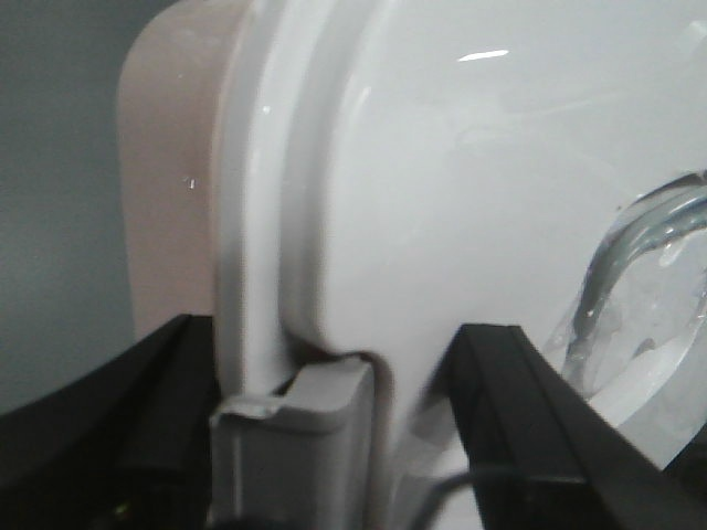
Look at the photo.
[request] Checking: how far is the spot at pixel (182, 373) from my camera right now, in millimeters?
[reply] Its depth is about 93 mm.
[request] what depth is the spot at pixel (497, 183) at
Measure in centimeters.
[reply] The depth is 10.4 cm.
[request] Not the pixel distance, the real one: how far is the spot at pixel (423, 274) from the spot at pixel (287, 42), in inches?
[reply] ~1.8 in
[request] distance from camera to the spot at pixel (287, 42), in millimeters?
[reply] It's about 82 mm away.
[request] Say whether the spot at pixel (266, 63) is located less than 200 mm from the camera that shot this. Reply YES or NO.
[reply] YES.
